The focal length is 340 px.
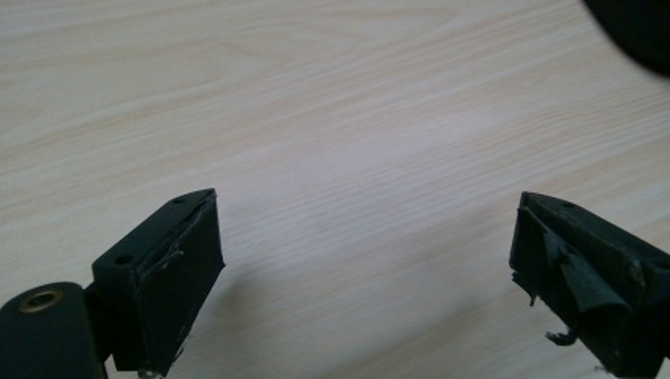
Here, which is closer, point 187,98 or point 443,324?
point 443,324

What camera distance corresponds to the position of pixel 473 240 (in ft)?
0.386

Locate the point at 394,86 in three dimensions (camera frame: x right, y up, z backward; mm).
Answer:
(26, 46, -153)

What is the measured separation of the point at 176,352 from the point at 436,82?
142 mm

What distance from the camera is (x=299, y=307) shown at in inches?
4.17

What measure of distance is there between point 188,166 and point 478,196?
0.109 meters

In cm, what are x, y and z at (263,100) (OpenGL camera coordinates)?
(-3.1, 3.8, -14.7)

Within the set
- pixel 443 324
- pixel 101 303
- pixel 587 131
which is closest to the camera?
pixel 101 303

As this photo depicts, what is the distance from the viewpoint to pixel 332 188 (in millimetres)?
126

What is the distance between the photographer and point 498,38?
172mm

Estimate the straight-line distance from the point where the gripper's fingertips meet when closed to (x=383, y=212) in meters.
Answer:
0.012

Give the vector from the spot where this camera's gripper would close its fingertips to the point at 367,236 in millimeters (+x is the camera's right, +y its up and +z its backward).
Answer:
(1, -8, -4)

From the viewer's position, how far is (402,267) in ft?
0.370

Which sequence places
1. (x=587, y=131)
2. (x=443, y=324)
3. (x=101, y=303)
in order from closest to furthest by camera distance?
(x=101, y=303)
(x=443, y=324)
(x=587, y=131)

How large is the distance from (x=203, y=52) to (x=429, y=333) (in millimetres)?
152

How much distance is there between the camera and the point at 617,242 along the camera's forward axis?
64mm

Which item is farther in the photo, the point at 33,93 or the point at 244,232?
the point at 33,93

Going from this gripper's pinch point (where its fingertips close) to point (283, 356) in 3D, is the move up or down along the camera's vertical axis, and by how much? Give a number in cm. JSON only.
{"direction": "down", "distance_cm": 4.1}

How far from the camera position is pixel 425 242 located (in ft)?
0.384

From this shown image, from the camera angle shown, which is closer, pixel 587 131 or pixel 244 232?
pixel 244 232

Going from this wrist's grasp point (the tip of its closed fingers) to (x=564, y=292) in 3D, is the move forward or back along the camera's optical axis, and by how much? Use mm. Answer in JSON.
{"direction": "back", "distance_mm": 40}

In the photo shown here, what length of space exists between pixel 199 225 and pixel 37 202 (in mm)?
83

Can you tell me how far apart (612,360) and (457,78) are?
12.6 cm

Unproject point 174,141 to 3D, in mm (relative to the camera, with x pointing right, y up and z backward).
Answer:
(-63, 19, -135)

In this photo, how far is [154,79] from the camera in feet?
0.496

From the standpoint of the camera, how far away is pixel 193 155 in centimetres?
13.2
